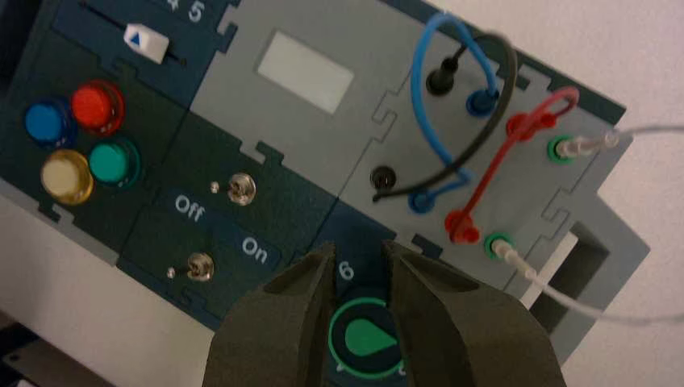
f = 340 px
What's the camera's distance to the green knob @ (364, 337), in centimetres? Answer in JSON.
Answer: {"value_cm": 16.9}
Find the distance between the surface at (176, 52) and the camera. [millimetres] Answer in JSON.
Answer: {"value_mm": 190}
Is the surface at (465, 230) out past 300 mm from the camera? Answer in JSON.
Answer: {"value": false}
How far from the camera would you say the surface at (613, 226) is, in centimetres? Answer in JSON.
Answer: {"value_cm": 16.6}
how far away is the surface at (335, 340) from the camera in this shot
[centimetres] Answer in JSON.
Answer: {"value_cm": 17.1}
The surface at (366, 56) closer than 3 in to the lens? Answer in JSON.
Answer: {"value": false}
